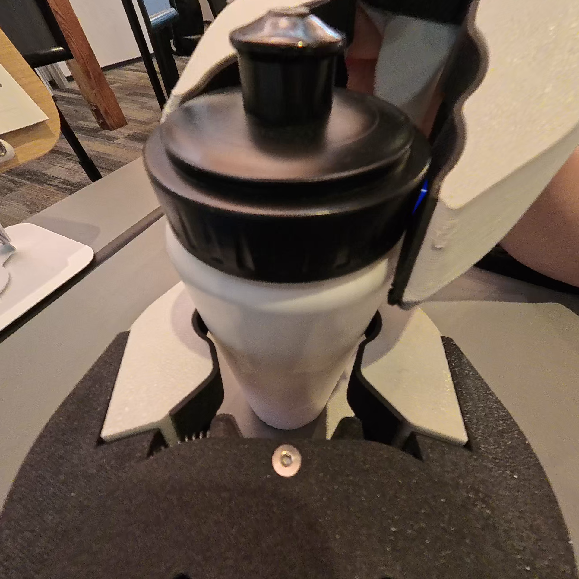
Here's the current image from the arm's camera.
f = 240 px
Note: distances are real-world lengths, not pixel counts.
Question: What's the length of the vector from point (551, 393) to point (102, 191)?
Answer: roughly 638 mm

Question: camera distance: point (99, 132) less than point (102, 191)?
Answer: nope

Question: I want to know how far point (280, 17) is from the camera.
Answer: roughly 46 mm

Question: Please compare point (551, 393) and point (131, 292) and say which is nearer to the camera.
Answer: point (551, 393)

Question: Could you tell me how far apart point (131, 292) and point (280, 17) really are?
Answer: roughly 303 mm

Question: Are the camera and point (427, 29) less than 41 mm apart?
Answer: nope

